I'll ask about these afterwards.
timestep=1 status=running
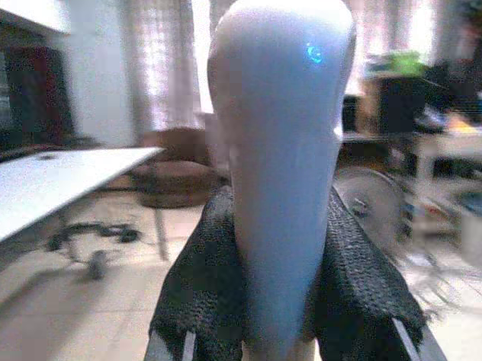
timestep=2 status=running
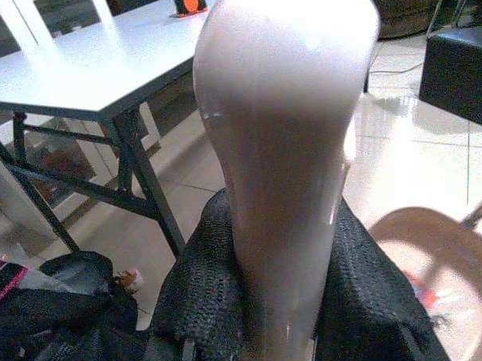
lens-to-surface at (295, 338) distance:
6.9 centimeters
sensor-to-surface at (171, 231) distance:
60.2 centimeters
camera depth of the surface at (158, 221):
59.4 centimeters
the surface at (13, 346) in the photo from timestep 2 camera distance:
70.5 centimeters
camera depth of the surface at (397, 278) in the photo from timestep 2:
6.0 centimeters
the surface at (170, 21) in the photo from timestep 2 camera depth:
71.7 centimeters
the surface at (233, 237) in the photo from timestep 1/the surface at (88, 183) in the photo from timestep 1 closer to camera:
the surface at (233, 237) in the photo from timestep 1
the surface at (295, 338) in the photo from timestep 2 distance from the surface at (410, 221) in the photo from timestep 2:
49.6 centimeters
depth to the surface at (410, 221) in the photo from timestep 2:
49.5 centimeters
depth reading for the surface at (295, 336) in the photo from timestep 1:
6.8 centimeters
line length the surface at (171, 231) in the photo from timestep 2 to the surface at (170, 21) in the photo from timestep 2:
46.3 centimeters
